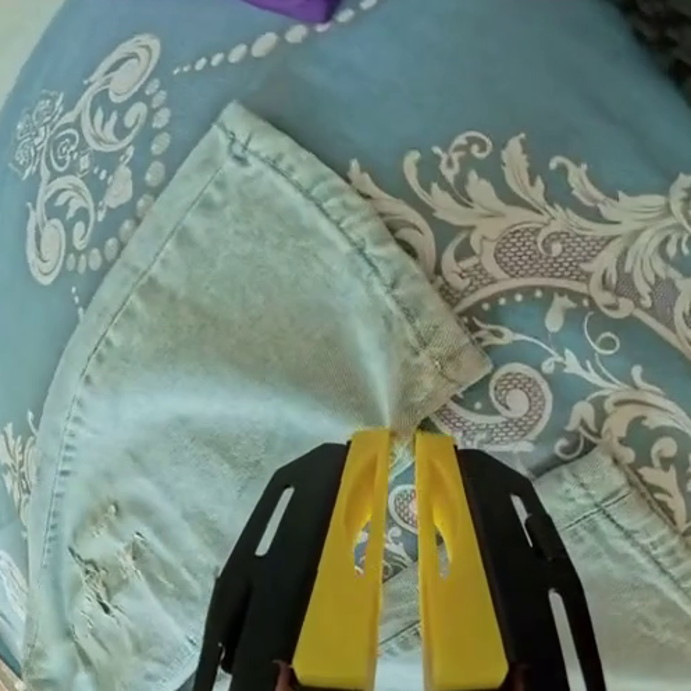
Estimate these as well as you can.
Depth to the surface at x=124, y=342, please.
251 mm
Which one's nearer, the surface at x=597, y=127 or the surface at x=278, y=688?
the surface at x=278, y=688
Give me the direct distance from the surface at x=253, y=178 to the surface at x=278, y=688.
223 mm
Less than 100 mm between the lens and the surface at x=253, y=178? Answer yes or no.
no
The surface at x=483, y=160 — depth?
164 mm
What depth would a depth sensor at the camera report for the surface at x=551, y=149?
151 mm
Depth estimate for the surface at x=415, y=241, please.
176 mm
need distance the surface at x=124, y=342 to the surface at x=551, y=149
271 mm
